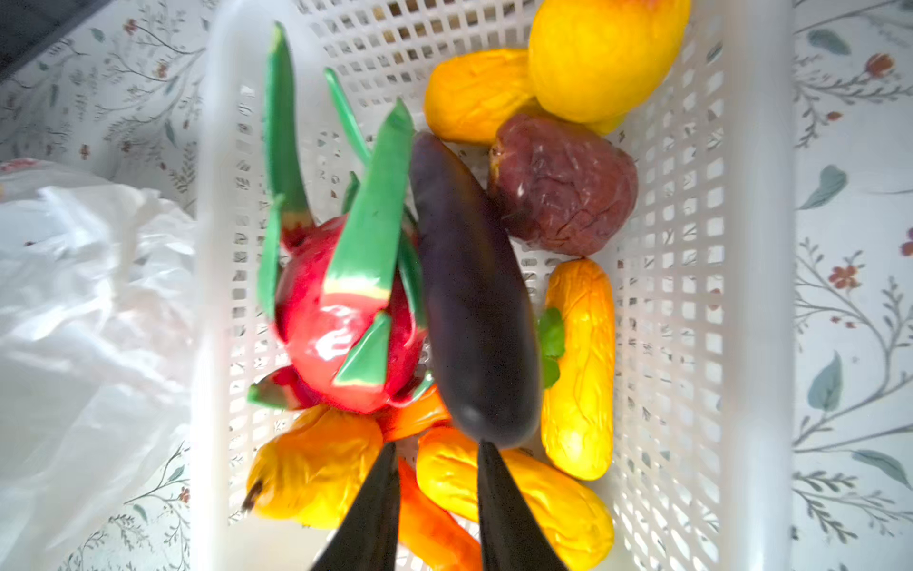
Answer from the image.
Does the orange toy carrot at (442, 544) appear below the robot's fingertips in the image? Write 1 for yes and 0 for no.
1
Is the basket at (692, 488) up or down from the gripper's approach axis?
down
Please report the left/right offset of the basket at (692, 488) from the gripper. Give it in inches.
4.3in to the right
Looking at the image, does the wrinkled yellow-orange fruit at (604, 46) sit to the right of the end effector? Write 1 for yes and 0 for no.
1
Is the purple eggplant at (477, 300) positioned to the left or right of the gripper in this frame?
right
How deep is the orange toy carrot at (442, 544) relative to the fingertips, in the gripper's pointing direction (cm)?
roughly 3.8cm
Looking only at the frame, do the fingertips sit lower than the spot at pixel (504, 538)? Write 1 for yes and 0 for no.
0
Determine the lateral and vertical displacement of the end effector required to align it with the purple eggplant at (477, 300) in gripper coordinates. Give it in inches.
0.6in to the right; 0.9in up
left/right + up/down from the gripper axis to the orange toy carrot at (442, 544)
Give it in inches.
0.1in to the right; 4.8in down
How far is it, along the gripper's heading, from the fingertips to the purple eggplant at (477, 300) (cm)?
roughly 4.8cm
